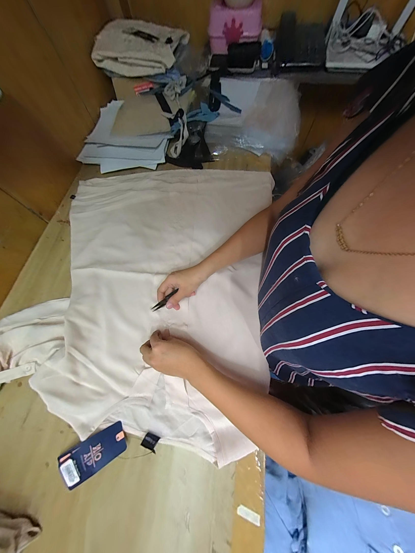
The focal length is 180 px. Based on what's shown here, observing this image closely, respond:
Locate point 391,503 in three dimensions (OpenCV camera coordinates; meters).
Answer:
(0.160, 0.197, 0.152)

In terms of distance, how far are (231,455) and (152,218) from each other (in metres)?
0.523

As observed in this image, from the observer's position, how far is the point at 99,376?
1.124ft

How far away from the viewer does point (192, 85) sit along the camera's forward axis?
1.939ft

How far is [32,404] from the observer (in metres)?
0.340

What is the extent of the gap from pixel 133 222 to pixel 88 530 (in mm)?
580

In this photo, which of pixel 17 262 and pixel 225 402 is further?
pixel 17 262

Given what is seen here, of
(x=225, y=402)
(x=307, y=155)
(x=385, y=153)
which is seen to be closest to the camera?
(x=385, y=153)

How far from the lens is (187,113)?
21.26 inches

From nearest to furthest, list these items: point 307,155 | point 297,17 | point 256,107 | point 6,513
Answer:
point 6,513 < point 256,107 < point 297,17 < point 307,155

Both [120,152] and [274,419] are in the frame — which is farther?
[120,152]

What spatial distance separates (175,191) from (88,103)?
550 millimetres

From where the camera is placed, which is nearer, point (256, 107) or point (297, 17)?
point (256, 107)

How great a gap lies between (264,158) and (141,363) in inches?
25.71

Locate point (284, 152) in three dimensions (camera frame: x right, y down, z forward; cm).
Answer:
(24.1, -39.0, 55.2)

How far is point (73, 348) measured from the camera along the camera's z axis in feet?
1.096

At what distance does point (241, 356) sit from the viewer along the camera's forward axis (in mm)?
346

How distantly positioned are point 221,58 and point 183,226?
2.167ft

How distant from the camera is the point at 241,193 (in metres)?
0.510

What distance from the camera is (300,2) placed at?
22.82 inches

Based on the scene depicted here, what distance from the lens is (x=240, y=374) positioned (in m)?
0.331

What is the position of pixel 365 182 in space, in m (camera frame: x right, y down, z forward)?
(0.143, -0.085, 0.158)

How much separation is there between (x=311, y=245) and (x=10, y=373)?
56.4 cm
